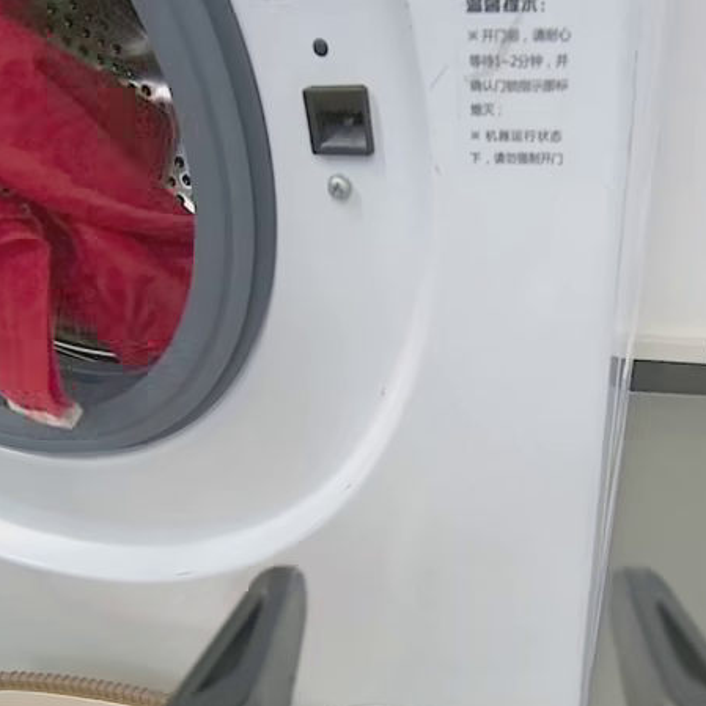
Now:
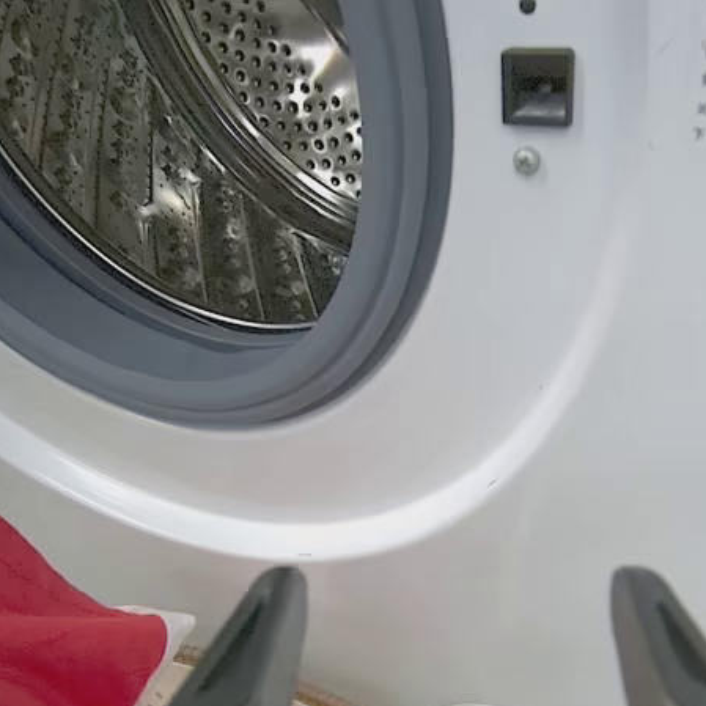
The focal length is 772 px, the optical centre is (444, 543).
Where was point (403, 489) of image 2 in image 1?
[270, 502]
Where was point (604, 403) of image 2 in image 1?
[435, 404]
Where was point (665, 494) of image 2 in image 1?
[503, 485]
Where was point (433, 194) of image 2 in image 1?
[260, 221]
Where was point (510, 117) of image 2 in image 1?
[319, 147]
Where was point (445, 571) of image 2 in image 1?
[318, 577]
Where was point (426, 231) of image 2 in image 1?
[259, 256]
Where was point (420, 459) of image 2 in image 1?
[283, 472]
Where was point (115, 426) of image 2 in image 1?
out of view
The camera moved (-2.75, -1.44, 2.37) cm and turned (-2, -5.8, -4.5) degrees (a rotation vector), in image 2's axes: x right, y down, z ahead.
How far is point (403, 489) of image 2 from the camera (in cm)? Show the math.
Same point in image 1: (270, 502)
Lens distortion: small
Without the rotation = (270, 502) rotated by (2, 5.8, 4.5) degrees = (355, 466)
Shift in x = 355 - 403 = -48 px
Pixels from centre = 355 - 444 = -89 px
Depth = (focal length · move right - pixels from centre · move ahead) / shift = (772 · (-2.75) - (-89) · 2.37) / (-48) = (-2123 - (-210.93)) / (-48) = -1912.07 / (-48) = 39.8 cm
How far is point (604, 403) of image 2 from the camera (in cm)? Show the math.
Same point in image 1: (435, 404)
Lens distortion: small
Without the rotation = (435, 404) rotated by (2, 5.8, 4.5) degrees = (526, 378)
Shift in x = 526 - 604 = -78 px
Pixels from centre = 526 - 444 = 82 px
Depth = (focal length · move right - pixels from centre · move ahead) / shift = (772 · (-2.75) - 82 · 2.37) / (-78) = (-2123 - 194.34) / (-78) = -2317.34 / (-78) = 29.7 cm
